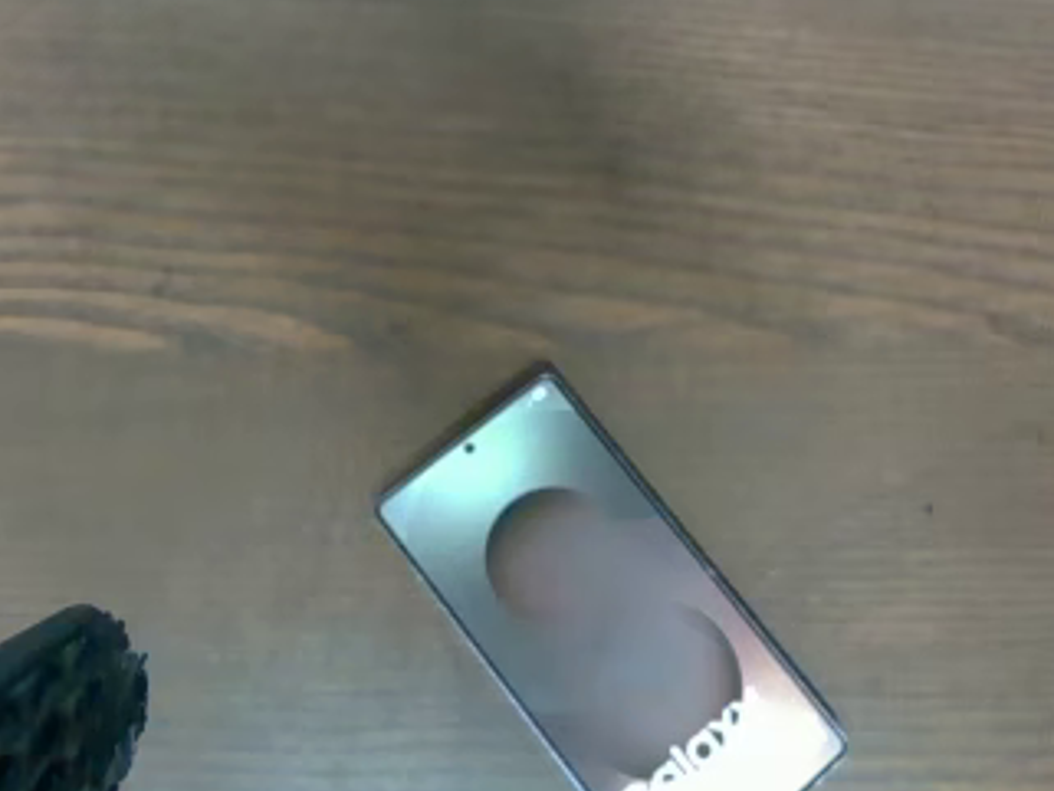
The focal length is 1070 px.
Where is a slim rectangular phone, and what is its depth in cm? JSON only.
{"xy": [664, 700], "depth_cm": 34.9}
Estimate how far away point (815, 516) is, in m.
0.38
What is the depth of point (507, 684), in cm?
34.5
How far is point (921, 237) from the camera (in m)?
0.42
